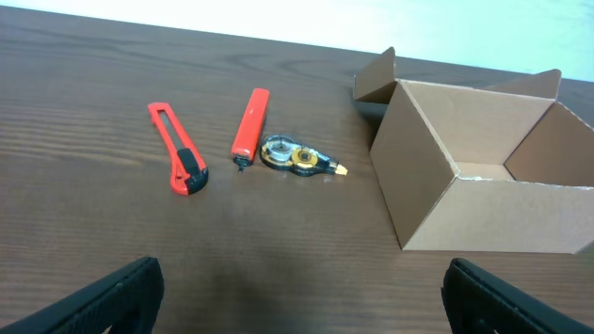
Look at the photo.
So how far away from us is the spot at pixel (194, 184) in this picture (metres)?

0.284 metres

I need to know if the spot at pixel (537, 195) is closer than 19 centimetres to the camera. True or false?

false

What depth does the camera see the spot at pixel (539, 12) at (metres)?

0.579 metres

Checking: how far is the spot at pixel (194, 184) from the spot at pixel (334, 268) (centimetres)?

14.7 centimetres

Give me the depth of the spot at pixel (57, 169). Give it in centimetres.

28.4 centimetres

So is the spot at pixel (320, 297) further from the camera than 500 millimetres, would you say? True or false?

false

